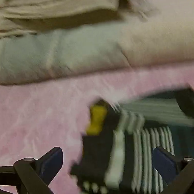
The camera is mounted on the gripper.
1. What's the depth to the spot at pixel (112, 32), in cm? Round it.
55
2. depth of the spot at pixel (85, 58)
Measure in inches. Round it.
22
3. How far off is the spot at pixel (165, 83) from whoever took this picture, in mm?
408
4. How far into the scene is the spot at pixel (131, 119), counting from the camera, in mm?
330
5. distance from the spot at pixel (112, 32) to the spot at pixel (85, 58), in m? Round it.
0.11
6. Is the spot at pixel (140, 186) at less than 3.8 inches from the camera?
No
